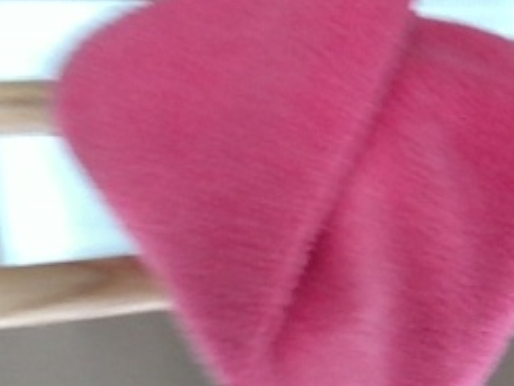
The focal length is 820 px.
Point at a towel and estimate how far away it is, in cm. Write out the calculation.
Position in the image: (357, 181)
Endpoints: (177, 315), (484, 32)
Span in pixels = √((484 - 177)² + (315 - 32)²) = 418 px
Actual span ≈ 9.2 cm
Depth = focal length × actual span / span in pixels = 820 × 9.2 / 418 = 18.0 cm
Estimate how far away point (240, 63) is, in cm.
17.0
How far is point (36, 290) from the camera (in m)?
0.183
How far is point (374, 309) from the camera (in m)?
0.165
